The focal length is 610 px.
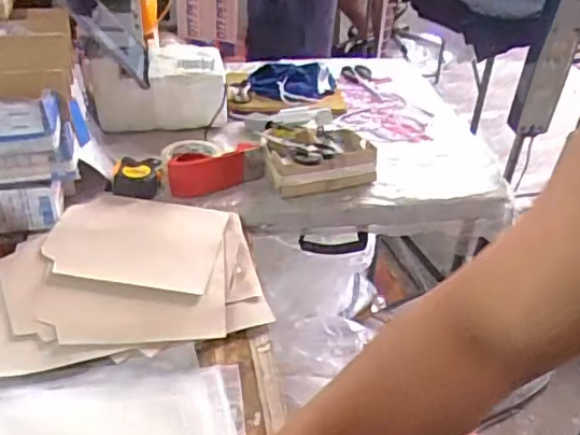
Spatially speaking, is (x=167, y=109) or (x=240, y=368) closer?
(x=240, y=368)

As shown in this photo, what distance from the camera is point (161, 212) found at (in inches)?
36.77

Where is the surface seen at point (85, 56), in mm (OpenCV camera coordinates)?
(-363, -286, 1097)

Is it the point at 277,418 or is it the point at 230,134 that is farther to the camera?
the point at 230,134

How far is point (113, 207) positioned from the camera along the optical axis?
0.93 meters

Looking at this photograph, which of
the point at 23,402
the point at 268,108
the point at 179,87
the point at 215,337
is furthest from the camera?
the point at 268,108

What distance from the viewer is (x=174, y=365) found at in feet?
2.48

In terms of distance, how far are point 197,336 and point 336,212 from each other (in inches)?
14.23

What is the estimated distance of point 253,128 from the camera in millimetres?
1184

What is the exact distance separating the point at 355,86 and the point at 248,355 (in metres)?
0.83

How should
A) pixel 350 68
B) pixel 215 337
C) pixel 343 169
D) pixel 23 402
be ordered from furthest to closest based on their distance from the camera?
pixel 350 68, pixel 343 169, pixel 215 337, pixel 23 402

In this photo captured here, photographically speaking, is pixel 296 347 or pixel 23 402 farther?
pixel 296 347

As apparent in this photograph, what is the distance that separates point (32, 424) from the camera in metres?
0.68

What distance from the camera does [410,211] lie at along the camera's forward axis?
1.04 m

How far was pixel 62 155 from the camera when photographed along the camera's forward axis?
861 millimetres

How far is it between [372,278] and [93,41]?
118.6cm

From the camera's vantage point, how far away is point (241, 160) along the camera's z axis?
103.2 cm

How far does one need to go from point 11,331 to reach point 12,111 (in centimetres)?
26.4

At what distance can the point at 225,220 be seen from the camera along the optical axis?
957 millimetres

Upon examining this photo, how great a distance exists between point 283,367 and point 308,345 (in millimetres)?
77

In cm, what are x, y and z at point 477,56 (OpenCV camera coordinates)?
(61.8, -53.1, 199.5)

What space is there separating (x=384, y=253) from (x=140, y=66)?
3.502 feet

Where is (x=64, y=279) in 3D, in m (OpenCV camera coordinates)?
(-0.296, 0.081, 0.817)
